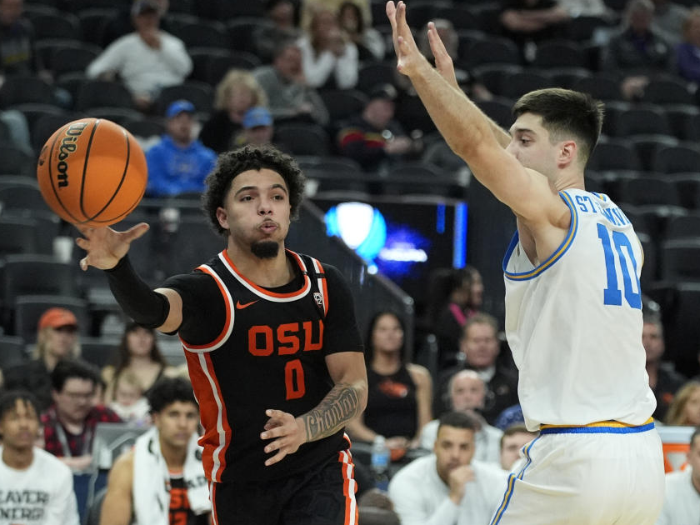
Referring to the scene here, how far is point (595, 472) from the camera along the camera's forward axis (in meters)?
6.87

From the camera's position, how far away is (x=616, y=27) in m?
30.5

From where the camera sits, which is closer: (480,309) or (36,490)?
(36,490)

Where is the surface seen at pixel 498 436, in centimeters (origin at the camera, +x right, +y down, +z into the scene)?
(102, 120, 1519)

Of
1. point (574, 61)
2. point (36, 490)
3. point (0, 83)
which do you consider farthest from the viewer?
point (574, 61)

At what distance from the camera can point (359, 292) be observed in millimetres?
17753

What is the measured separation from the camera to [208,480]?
8.31m

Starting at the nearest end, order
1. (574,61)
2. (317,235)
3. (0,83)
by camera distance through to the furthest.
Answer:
(317,235), (0,83), (574,61)

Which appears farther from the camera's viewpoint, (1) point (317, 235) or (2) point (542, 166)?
(1) point (317, 235)

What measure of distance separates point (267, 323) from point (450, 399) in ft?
27.4

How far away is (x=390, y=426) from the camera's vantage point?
16417 mm

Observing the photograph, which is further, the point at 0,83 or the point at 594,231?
the point at 0,83

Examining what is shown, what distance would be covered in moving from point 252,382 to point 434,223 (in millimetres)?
13279

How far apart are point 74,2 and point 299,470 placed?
795 inches

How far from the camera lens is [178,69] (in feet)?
82.3

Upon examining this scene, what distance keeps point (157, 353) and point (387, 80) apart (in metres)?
10.1

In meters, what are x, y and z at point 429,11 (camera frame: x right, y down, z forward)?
(1.04, -3.29, 28.96)

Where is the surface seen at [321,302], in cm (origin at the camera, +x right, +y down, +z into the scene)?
(-11, 15, 829)

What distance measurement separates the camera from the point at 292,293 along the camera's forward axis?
27.0 feet

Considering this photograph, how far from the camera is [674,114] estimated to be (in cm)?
2679

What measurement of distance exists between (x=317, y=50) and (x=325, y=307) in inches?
697

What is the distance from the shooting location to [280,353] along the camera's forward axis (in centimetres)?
804

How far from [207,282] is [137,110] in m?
16.1
